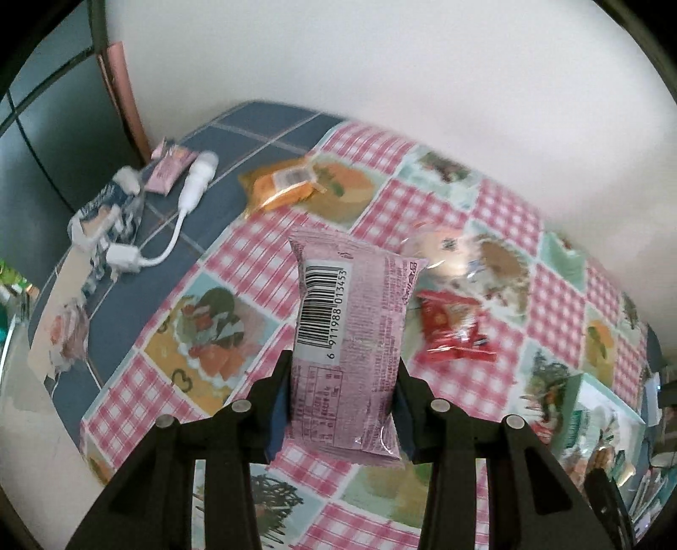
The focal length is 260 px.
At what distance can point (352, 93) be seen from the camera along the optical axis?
381mm

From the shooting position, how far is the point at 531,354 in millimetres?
234

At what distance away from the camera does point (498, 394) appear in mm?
215

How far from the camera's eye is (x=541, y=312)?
0.26m

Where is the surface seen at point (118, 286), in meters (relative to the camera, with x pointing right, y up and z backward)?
(-0.281, 0.005, -0.247)

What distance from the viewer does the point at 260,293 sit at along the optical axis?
0.26 meters

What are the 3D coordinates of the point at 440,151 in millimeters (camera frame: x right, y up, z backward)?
(180, 243, -383)

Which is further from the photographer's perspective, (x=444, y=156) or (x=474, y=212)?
(x=444, y=156)

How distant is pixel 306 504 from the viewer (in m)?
0.17

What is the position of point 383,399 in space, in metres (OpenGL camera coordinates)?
(0.017, -0.040, -0.089)

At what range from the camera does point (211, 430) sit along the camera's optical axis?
6.1 centimetres

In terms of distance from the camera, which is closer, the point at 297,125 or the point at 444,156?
the point at 444,156

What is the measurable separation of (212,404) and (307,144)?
39.1 cm

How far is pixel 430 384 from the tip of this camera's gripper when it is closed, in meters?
0.14

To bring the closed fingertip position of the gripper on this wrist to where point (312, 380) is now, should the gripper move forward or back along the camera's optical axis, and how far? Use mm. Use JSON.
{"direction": "back", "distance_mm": 42}

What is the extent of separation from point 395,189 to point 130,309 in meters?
0.37

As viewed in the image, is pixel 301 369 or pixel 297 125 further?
pixel 297 125

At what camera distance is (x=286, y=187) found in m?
0.28

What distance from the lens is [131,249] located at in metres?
0.23

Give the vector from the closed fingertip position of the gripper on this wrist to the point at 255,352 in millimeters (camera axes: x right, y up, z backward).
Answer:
(-75, -22, -97)

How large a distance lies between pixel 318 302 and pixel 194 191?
11.90 inches

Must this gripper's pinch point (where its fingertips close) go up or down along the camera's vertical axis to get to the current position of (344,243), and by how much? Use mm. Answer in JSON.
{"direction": "up", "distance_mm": 53}

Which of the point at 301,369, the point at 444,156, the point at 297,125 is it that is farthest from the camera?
the point at 297,125

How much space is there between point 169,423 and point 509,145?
0.49 metres

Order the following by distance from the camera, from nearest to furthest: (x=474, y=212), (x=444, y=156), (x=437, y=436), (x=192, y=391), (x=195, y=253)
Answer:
(x=437, y=436), (x=192, y=391), (x=195, y=253), (x=474, y=212), (x=444, y=156)

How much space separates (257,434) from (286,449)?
0.511ft

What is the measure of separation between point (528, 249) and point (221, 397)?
16.37 inches
